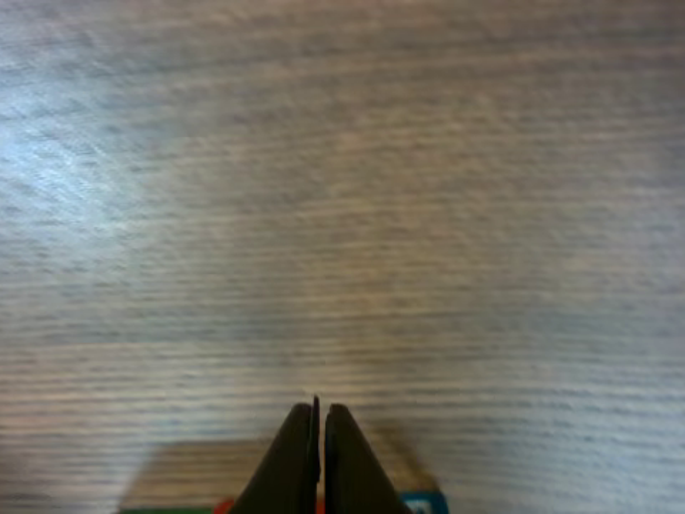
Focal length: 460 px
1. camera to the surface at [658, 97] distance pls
Somewhere near 9.5 cm.
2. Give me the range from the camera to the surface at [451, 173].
10.0 cm from the camera.
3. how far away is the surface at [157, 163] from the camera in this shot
I'd say 10.2 cm.
